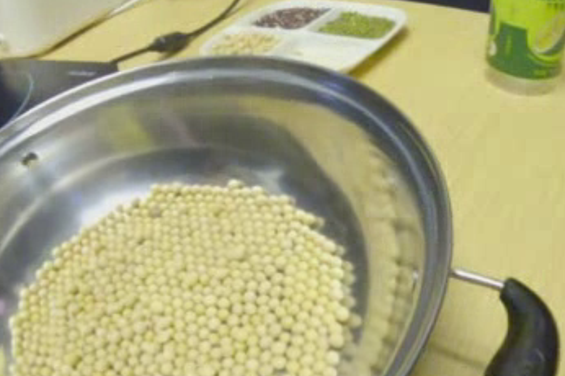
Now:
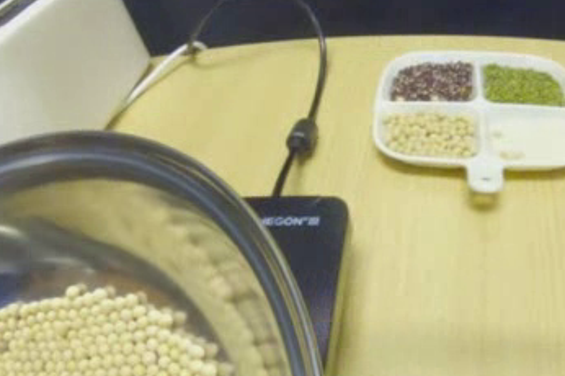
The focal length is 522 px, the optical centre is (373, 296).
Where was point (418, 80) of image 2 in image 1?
[280, 16]
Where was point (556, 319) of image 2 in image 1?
hidden
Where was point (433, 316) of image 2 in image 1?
hidden
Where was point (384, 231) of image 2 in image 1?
hidden
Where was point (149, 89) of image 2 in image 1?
[131, 8]
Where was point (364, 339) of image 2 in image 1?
hidden
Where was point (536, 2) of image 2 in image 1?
out of view
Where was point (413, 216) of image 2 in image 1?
hidden
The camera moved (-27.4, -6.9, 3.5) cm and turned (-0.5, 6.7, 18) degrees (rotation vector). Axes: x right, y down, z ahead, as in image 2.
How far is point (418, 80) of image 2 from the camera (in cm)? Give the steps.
Match in image 1: (280, 16)
Lens distortion: too large to triangulate
Depth by eye ≈ 39.5 cm
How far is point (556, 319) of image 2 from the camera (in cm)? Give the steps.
Match in image 1: hidden, so can't triangulate
Depth by eye ≈ 27.8 cm
